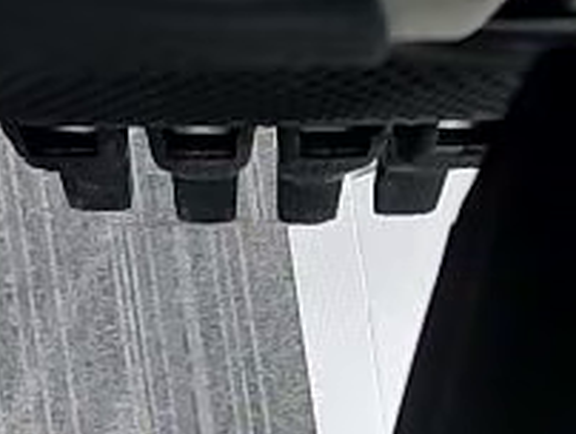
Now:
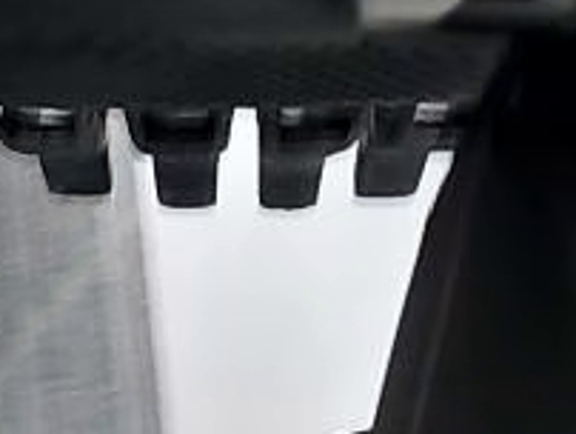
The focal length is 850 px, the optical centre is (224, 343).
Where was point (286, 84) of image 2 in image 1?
on the gripper
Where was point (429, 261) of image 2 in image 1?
on the gripper
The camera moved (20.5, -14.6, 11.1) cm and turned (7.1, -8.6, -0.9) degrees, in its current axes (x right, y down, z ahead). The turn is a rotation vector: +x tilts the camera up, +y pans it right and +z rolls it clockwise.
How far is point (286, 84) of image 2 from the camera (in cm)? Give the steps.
Same point in image 1: it moves with the camera, so can't triangulate
Depth by eye ≈ 7.1 cm
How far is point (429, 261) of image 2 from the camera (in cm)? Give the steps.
Same point in image 1: it moves with the camera, so can't triangulate
Depth by eye ≈ 6.4 cm
